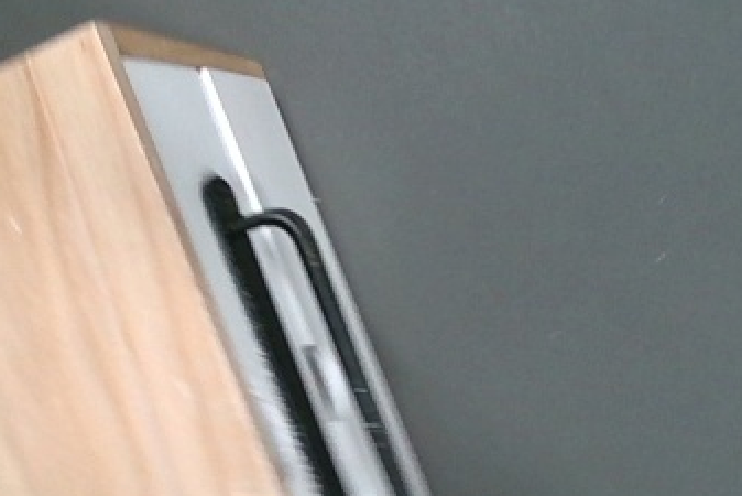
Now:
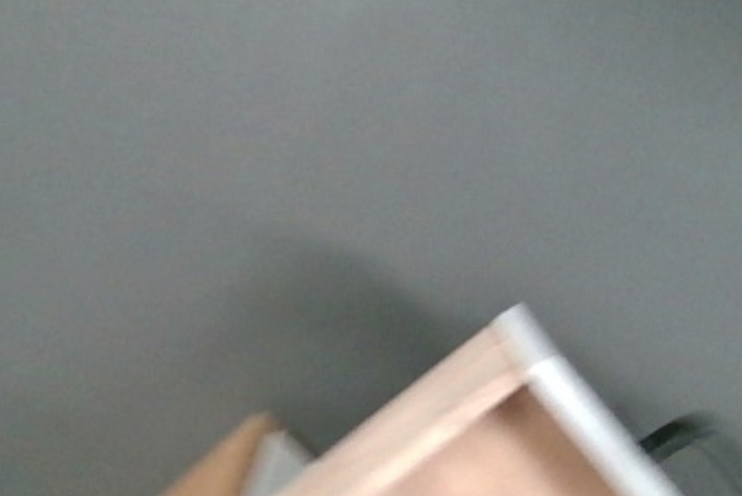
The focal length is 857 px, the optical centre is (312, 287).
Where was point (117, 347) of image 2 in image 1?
out of view
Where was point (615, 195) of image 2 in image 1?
out of view
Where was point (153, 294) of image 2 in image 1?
out of view
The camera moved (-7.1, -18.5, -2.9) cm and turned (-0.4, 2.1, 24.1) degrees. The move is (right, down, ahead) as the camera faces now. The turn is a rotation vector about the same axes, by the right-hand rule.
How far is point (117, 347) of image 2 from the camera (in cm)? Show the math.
Match in image 1: out of view, so can't triangulate
Estimated depth ≈ 53.6 cm
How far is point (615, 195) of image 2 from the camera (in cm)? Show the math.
Match in image 1: out of view, so can't triangulate
Estimated depth ≈ 48.2 cm
